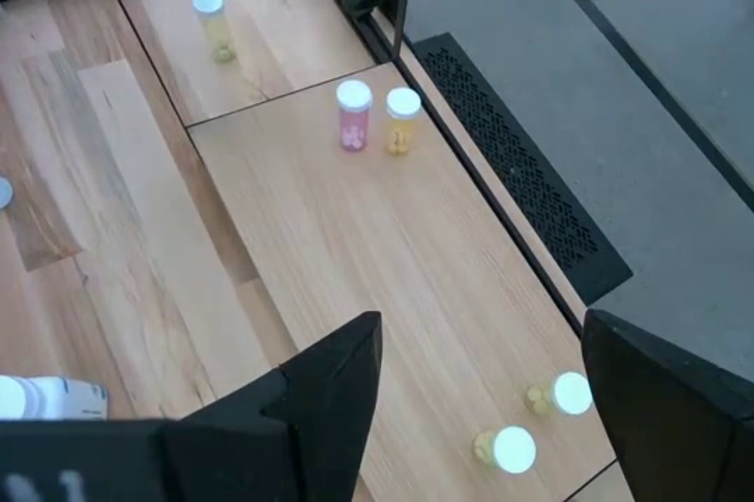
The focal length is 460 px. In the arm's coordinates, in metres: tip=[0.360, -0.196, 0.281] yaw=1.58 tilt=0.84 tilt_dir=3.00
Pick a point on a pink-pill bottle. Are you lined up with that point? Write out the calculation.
Pink-pill bottle: at (355, 92)
Going straight down, the gripper lands at: (402, 429)
Error right in the image ≈ -0.054 m
Error up in the image ≈ 0.236 m
Image right, in the arm's axes = (cos(yaw), sin(yaw)) = (cos(1.58), sin(1.58)) = (-0.009, 1.000)
Image up, in the arm's axes = (-sin(yaw), cos(yaw)) = (-1.000, -0.009)
Move = error right · image right + error up · image up = -0.054 · (-0.009, 1.000) + 0.236 · (-1.000, -0.009) = (-0.236, -0.056) m
New position = tip + move = (0.360, -0.196) + (-0.236, -0.056) = (0.124, -0.252) m
Length of the move = √((-0.236)² + (-0.056)²) = 0.243 m
Lined up (within 0.02 m)? 0.243 ≥ 0.02, so no
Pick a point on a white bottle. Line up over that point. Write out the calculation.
White bottle: at (43, 398)
Going straight down, the gripper lands at: (402, 429)
Error right in the image ≈ -0.220 m
Error up in the image ≈ 0.010 m
Image right, in the arm's axes = (cos(yaw), sin(yaw)) = (cos(1.58), sin(1.58)) = (-0.009, 1.000)
Image up, in the arm's axes = (-sin(yaw), cos(yaw)) = (-1.000, -0.009)
Move = error right · image right + error up · image up = -0.220 · (-0.009, 1.000) + 0.010 · (-1.000, -0.009) = (-0.008, -0.220) m
New position = tip + move = (0.360, -0.196) + (-0.008, -0.220) = (0.352, -0.416) m
Length of the move = √((-0.008)² + (-0.220)²) = 0.220 m
Lined up before moving (within 0.02 m)? 0.220 ≥ 0.02, so no
